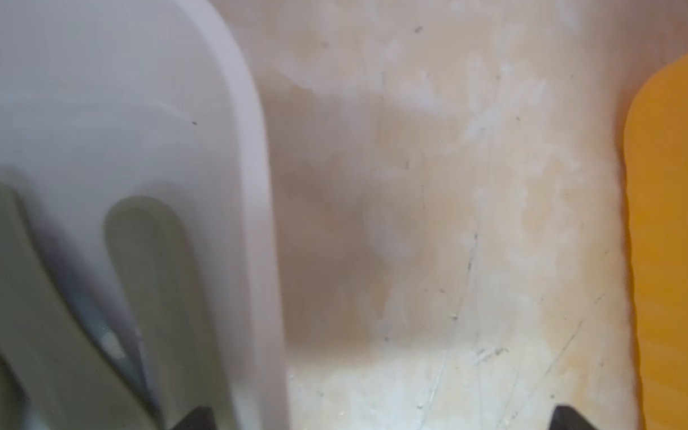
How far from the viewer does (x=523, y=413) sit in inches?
6.09

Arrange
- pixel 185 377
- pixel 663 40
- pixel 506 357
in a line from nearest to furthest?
1. pixel 185 377
2. pixel 506 357
3. pixel 663 40

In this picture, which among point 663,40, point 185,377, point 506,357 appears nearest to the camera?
point 185,377

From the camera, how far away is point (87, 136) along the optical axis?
5.48 inches

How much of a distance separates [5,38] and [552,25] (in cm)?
20.9

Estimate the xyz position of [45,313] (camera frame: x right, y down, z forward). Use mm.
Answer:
(-95, 30, 131)

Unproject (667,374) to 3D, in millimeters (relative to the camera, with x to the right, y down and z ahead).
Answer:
(134, 62, 145)

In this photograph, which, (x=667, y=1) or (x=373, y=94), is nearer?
(x=373, y=94)

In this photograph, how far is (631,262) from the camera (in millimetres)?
164

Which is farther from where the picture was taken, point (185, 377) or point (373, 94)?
point (373, 94)

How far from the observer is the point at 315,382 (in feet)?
0.475

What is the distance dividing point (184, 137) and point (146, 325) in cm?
6.1

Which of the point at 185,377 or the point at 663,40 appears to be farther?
the point at 663,40

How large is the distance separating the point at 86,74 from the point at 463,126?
14.0 centimetres

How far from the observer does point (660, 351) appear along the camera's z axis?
0.149 metres

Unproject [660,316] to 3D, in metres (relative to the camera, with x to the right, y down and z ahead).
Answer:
(0.134, 0.040, 0.148)

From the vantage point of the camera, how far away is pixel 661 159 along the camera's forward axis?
14.6 centimetres

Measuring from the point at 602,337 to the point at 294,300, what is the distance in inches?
5.44

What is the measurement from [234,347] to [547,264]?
132mm

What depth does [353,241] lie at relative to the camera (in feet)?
0.494

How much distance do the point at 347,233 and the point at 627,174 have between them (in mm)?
135

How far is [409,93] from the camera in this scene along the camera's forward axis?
15.9cm

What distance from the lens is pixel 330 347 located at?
14.6 cm
